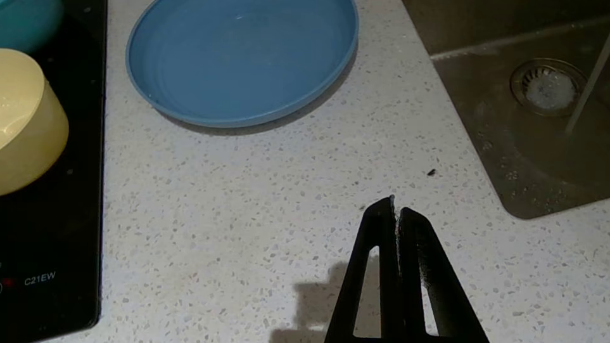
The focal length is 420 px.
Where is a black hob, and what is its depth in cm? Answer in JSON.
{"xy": [23, 235], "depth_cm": 30.7}
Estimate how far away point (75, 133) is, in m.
0.35
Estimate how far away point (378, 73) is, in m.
0.36
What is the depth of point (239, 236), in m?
0.30
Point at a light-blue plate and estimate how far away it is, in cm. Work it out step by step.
Pixel: (234, 59)
Opposite edges: (127, 63), (348, 63)
Size in pixels = 348 - 127 = 221 px
Real size ≈ 18.7 cm
Depth = focal length * real size / size in pixels = 420 * 18.7 / 221 = 35.5 cm
